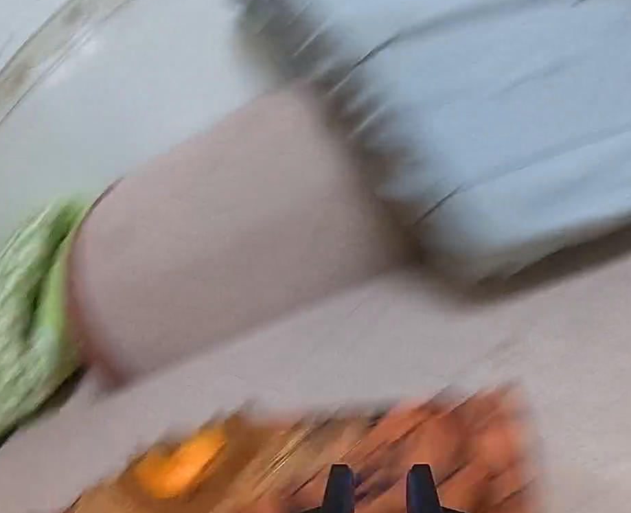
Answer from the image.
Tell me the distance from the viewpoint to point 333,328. It's 36.9 cm away.
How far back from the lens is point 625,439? Somewhere near 15.7 cm.
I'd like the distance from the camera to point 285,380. Roughly 33.6 cm from the viewpoint.
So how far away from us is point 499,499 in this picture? The depth is 14.5 cm.
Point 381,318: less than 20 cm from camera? No
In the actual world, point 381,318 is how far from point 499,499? 20.8 cm
